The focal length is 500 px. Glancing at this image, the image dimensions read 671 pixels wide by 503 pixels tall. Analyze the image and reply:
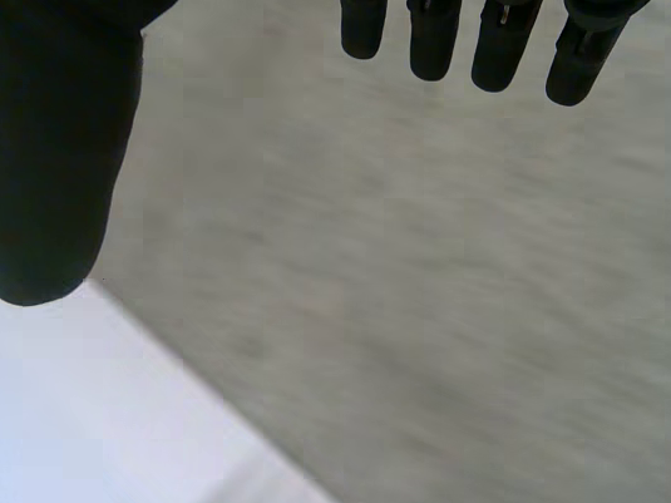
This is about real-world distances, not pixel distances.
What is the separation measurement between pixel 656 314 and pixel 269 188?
1.298 feet

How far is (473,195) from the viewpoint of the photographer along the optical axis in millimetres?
483

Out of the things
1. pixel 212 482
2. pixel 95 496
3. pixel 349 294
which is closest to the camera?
pixel 95 496

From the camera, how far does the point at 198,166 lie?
0.560 metres

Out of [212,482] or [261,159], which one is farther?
[261,159]

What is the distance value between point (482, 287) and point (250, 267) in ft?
0.805

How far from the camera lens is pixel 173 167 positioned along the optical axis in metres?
0.568

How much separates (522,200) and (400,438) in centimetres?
26.7

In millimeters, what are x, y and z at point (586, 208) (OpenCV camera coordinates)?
(234, -40, 456)

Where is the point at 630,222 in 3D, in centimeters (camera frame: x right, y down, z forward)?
(26.9, -2.6, 44.7)

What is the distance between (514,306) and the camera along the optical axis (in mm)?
473

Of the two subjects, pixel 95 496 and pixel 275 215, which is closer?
pixel 95 496

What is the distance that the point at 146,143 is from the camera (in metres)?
0.577

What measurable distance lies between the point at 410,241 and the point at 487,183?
0.093 metres

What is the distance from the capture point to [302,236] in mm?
528

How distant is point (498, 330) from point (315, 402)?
0.204 m

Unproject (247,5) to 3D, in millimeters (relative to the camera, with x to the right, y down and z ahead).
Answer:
(-96, -270, 543)

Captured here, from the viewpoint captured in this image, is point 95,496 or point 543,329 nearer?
point 95,496

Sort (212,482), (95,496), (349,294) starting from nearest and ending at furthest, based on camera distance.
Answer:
(95,496) < (212,482) < (349,294)

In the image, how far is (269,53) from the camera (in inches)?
21.15

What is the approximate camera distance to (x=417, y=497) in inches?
19.65

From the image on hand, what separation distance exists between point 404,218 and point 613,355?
233 millimetres

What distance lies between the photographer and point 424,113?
49.4cm
